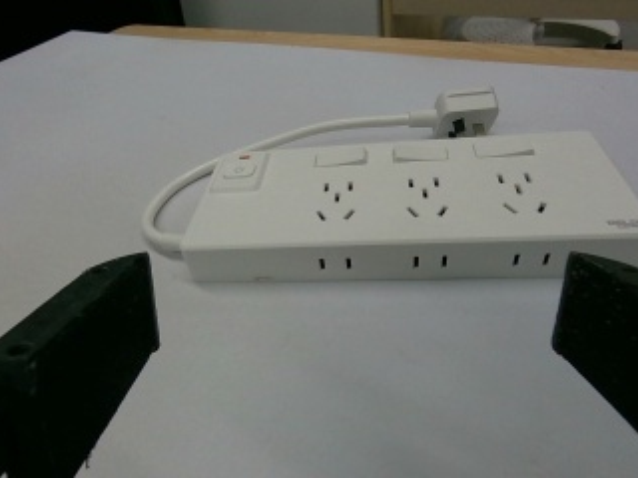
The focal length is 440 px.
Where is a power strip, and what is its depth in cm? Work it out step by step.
Location: (469, 206)
Edge pixels: (190, 223), (636, 200)
Apparent span = sqrt((636 - 190)^2 + (223 - 200)^2) = 447 px
Real span ≈ 21.0 cm
Depth = focal length * real span / apparent span = 440 * 21.0 / 447 = 20.7 cm
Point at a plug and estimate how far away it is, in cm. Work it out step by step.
Location: (465, 106)
Edge pixels: (437, 112), (497, 112)
Apparent span = 497 - 437 = 60 px
Real span ≈ 3.6 cm
Depth = focal length * real span / apparent span = 440 * 3.6 / 60 = 26.4 cm
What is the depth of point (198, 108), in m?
0.383
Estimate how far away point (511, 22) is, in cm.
174.5
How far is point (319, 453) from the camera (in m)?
0.153
